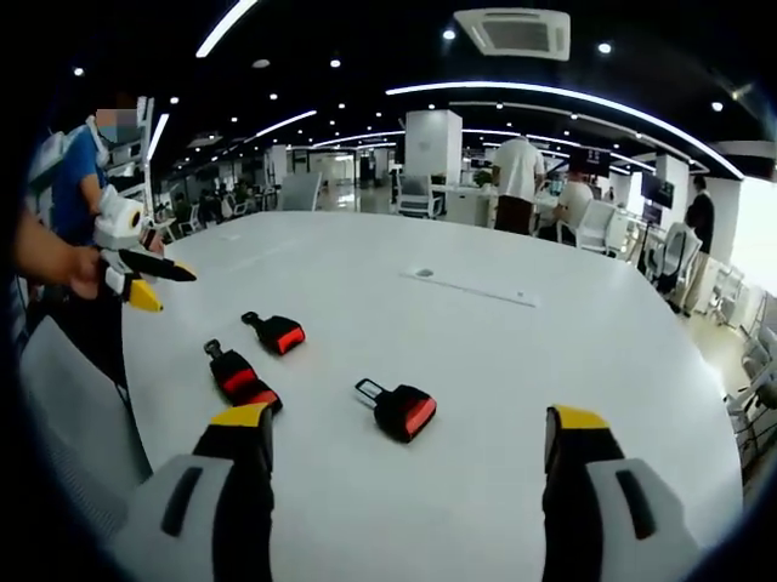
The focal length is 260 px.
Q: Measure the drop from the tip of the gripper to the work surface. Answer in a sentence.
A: The drop is 0.114 m.
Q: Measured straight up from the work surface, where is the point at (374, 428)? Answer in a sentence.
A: It's 0.000 m up.
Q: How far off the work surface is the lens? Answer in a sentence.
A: It's 0.227 m up.
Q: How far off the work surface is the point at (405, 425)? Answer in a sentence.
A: Its height is 0.022 m.
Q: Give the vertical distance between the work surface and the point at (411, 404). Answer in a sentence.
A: Its height is 0.026 m.
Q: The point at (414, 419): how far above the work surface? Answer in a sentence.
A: Its height is 0.022 m.
